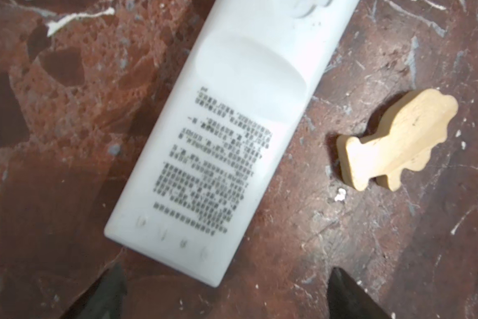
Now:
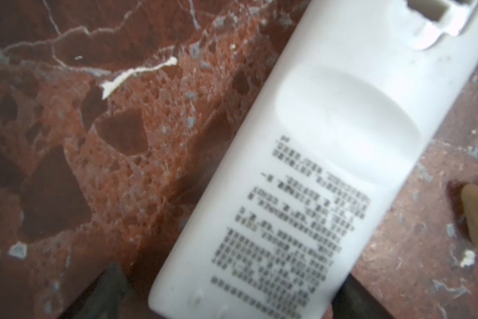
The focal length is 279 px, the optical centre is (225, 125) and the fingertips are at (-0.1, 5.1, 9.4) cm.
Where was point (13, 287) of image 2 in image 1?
out of view
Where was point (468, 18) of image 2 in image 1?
out of view
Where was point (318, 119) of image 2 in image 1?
[229, 73]
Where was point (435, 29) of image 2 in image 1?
[308, 2]
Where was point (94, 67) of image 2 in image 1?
[41, 8]
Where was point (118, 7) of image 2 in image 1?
out of view
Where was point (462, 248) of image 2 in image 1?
[336, 186]
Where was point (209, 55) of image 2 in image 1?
[141, 10]
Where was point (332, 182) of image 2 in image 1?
[241, 121]
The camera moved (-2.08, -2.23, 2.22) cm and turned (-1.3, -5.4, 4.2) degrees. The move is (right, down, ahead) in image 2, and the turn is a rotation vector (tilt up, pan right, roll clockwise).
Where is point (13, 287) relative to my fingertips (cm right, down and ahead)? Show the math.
In image 1: out of view, so can't triangulate
Estimated depth ≈ 9.7 cm
Right of the camera ≈ -7.4 cm
Down from the camera ≈ 5.3 cm
From the fingertips = (right, down, depth) - fingertips = (-7.4, 5.3, 9.7) - (-0.1, 5.1, 9.4) = (-7.3, 0.2, 0.3) cm
Is that point where the fingertips would close? no
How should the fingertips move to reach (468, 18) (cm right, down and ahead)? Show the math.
In image 1: out of view, so can't triangulate
Estimated depth ≈ 7.4 cm
Right of the camera = (x - centre x) · depth / focal length = (468 - 225) · 7.4 / 279 = 6.4 cm
Down from the camera = (y - centre y) · depth / focal length = (18 - 125) · 7.4 / 279 = -2.8 cm
From the fingertips = (right, down, depth) - fingertips = (6.4, -2.8, 7.4) - (-0.1, 5.1, 9.4) = (6.5, -7.9, -2.0) cm
Is that point where the fingertips would close? no
